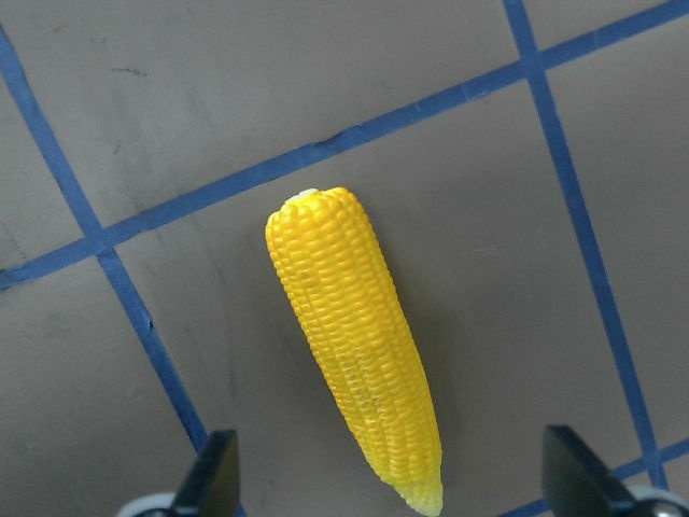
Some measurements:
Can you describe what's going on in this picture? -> A single yellow ear of corn lies on a flat surface marked with crossing strips of tape. Dark gripper tips poke in from the two bottom corners, and nothing is being held between them.
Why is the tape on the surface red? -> The tape is actually blue, not red.
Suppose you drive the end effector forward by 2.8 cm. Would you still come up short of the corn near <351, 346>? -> yes
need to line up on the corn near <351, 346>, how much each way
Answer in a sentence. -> You point straight at the corn near <351, 346> after moving 1.1 cm left and 1.1 cm up.
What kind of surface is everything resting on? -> A flat, plain grey surface
